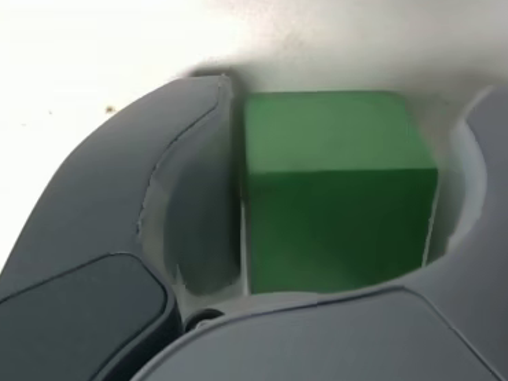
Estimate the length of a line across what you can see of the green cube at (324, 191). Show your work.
Real span ≈ 3.9 cm
Edges: (248, 194), (436, 189)
Span in pixels = √((436 - 248)² + (194 - 189)²) = 188 px
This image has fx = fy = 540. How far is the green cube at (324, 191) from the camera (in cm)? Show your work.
Distance from the camera = focal length × real span / span in pixels = 540 × 3.9 / 188 = 11.2 cm
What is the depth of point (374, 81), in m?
0.14
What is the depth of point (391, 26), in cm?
13.6
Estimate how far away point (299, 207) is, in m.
0.11
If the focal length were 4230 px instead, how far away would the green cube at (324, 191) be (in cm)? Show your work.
Distance from the camera = focal length × real span / span in pixels = 4230 × 3.9 / 188 = 87.8 cm
